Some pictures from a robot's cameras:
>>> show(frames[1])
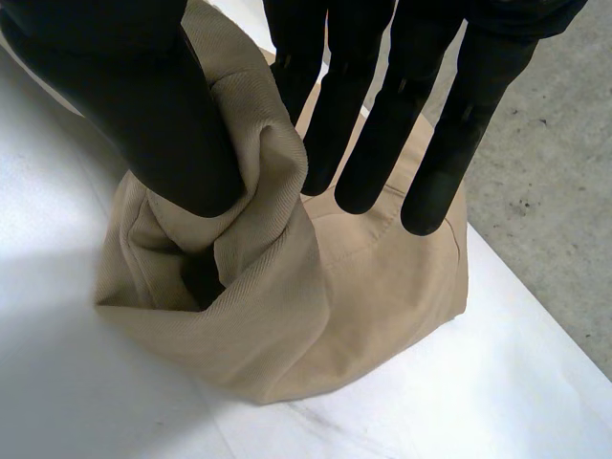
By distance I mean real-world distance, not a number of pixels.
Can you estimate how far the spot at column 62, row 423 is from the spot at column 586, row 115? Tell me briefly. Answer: Somewhere around 0.617 meters.
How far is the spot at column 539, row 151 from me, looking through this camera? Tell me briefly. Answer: Close to 0.522 meters.
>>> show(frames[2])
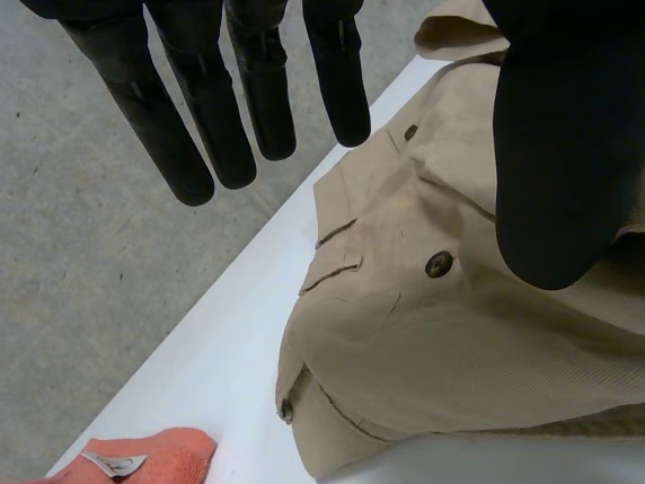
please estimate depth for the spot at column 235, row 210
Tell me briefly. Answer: Estimated at 0.658 meters.
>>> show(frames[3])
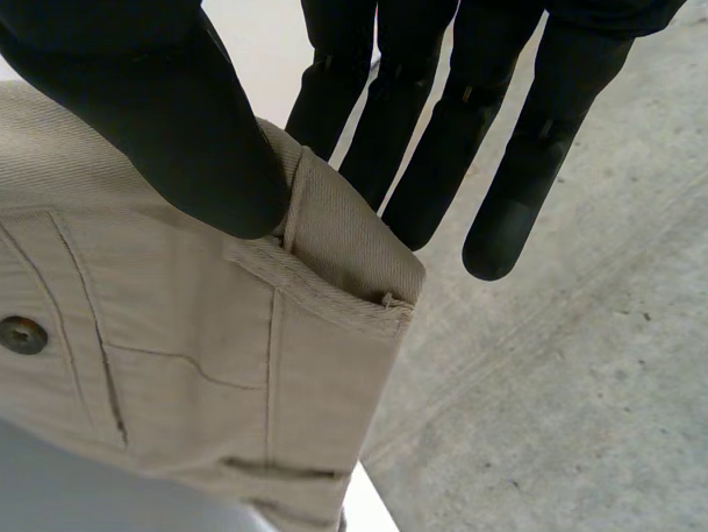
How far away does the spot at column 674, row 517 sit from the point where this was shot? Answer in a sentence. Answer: I'd estimate 0.493 meters.
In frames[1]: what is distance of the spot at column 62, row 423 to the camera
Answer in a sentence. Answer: Its depth is about 0.108 meters.
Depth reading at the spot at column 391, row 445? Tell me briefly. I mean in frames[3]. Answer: 0.663 meters, roughly.
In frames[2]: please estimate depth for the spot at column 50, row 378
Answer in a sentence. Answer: I'd estimate 0.556 meters.
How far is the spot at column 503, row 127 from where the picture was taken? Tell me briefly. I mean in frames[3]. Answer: Close to 0.734 meters.
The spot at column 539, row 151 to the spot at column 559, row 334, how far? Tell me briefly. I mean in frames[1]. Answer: ~0.249 meters
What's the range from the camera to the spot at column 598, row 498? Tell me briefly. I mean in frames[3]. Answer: Around 0.529 meters.
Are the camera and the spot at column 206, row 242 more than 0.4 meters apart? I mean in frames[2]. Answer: Yep
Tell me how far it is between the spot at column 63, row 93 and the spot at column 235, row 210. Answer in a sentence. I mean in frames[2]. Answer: I get 0.260 meters.
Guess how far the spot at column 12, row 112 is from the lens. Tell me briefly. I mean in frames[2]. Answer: About 0.536 meters.
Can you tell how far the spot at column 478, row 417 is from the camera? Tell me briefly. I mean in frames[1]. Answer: Roughly 0.237 meters.
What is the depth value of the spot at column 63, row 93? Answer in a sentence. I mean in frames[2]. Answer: It's 0.559 meters away.
